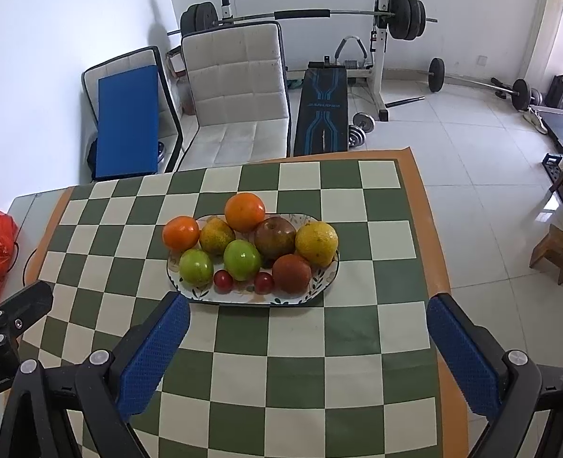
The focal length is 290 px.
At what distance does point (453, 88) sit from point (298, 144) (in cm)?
162.8

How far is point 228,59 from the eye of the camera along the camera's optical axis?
38.02 inches

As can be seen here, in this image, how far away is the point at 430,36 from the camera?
167.9cm

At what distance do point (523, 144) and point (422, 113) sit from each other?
843 mm

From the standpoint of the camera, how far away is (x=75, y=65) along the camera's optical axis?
34.60 inches

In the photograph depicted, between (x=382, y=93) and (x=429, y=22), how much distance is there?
729mm

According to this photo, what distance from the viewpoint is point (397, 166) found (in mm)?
547

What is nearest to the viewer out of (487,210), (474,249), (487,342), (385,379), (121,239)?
(487,342)

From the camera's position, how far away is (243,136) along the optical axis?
1.12m

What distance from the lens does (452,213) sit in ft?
4.23

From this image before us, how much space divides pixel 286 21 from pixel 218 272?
1.98 metres

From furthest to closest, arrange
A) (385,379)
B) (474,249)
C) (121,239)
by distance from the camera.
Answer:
(474,249), (121,239), (385,379)

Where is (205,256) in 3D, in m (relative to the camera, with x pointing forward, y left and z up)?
(0.429, 0.115, -0.042)

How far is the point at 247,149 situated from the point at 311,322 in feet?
2.67

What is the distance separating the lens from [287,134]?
1.09m

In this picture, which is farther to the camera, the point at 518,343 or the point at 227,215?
the point at 518,343

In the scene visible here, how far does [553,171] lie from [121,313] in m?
2.36

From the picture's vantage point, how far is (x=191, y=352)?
39.6 centimetres

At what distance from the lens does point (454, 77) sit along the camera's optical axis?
6.296 ft

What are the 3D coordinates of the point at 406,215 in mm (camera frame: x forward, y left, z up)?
(481, -219, 22)

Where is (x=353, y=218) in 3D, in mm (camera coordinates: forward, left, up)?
(492, -124, 18)

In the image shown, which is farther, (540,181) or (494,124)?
(494,124)

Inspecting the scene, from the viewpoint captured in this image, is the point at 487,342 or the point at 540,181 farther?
the point at 540,181
